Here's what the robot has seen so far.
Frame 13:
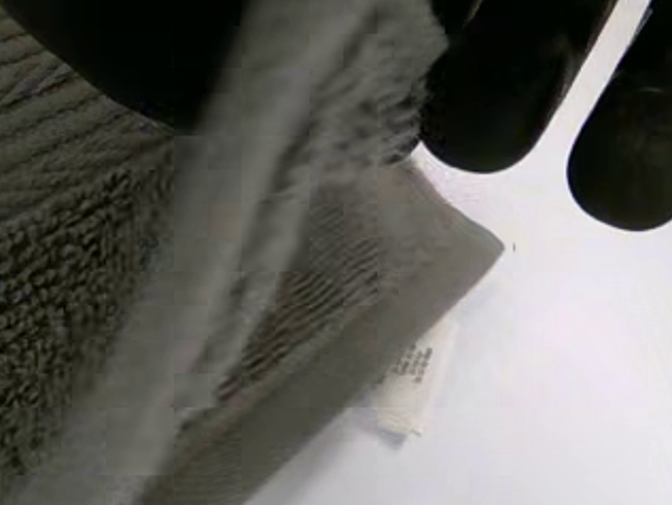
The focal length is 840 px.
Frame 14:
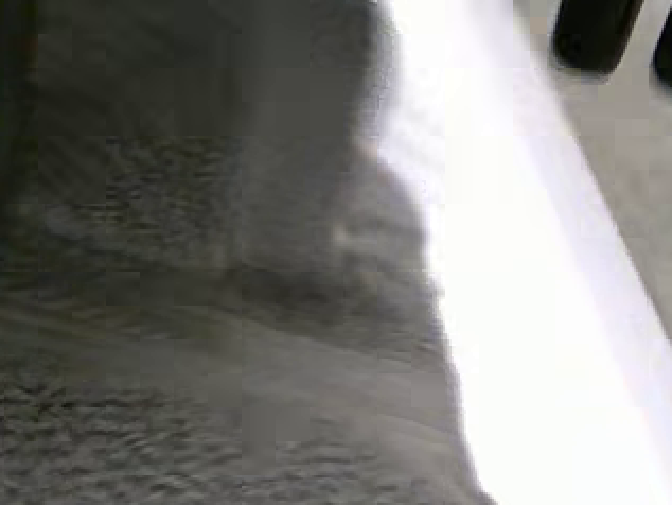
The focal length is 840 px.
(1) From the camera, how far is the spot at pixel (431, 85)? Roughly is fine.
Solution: 49 centimeters
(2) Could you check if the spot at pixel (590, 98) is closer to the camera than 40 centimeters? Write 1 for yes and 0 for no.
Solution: 0
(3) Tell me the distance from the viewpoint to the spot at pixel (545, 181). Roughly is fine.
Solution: 59 centimeters
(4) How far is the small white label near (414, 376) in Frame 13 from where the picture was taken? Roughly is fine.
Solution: 24 centimeters
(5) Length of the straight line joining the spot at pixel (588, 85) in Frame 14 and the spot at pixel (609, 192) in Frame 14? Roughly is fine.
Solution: 11 centimeters
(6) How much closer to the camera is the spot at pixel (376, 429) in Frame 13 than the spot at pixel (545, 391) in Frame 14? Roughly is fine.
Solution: 18 centimeters
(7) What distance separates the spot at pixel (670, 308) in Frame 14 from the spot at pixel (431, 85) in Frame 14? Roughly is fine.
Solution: 30 centimeters
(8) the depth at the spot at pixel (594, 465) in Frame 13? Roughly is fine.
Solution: 27 centimeters
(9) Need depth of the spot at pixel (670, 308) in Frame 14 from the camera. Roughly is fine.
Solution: 65 centimeters
